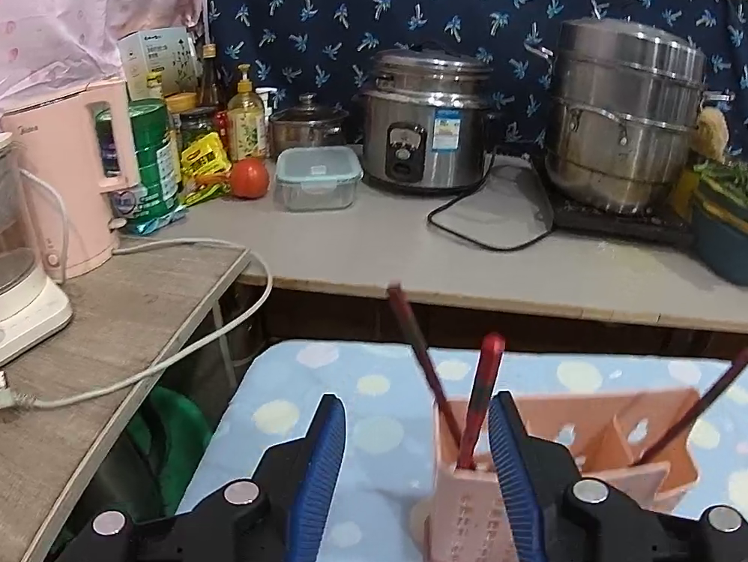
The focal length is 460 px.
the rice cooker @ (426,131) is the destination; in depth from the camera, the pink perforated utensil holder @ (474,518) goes farther
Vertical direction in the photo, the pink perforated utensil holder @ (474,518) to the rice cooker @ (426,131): up.
